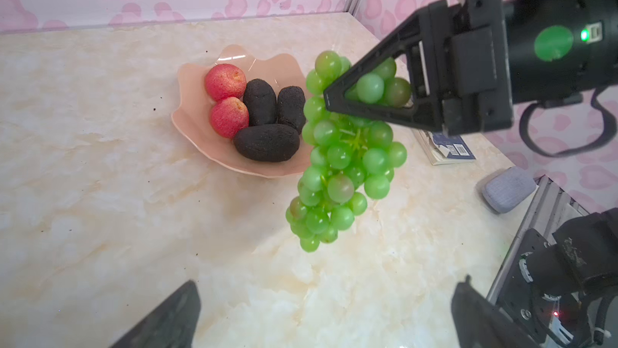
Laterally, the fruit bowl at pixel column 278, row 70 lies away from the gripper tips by 78 millimeters to the left.
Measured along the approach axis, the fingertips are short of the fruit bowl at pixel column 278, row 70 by 413 millimeters.
